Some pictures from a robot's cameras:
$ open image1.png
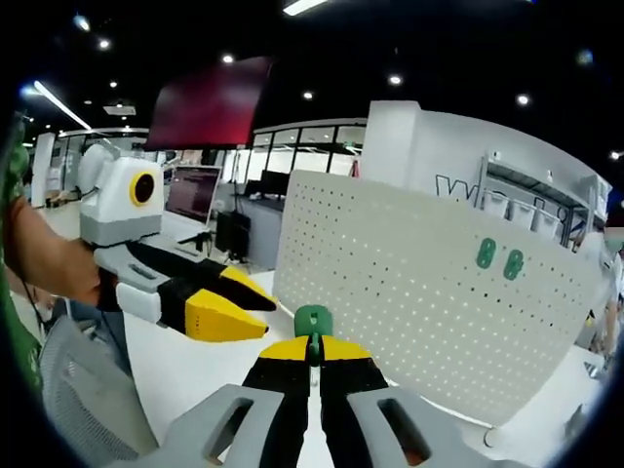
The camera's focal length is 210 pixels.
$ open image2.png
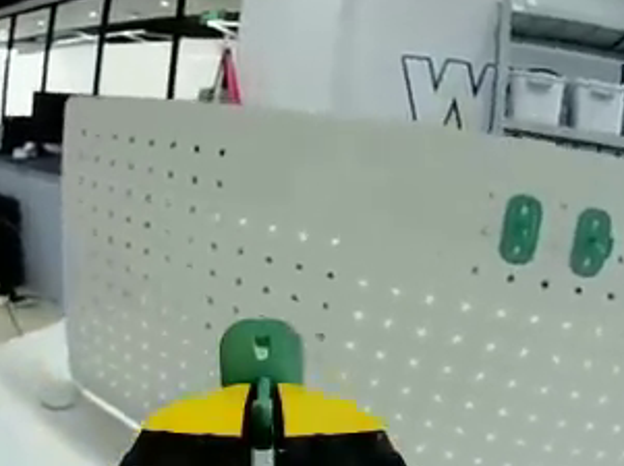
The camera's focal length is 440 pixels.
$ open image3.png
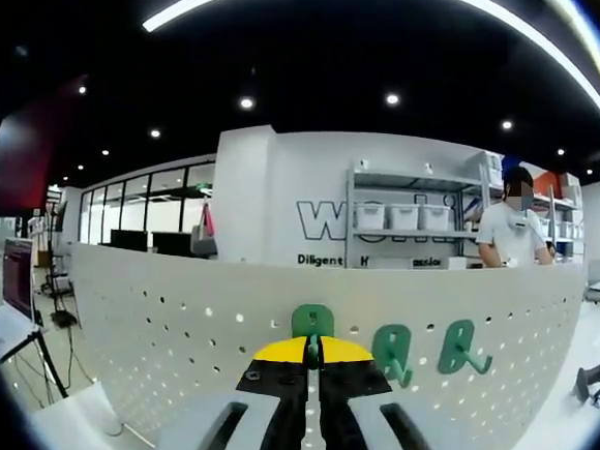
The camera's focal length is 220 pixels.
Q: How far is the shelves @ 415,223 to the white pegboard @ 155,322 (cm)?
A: 208
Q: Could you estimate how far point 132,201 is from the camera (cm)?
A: 378
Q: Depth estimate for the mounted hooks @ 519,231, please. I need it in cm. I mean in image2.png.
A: 27
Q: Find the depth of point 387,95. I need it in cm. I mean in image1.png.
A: 246
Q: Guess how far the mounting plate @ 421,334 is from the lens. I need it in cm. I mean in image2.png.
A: 31
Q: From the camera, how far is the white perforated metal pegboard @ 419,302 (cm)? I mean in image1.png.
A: 30
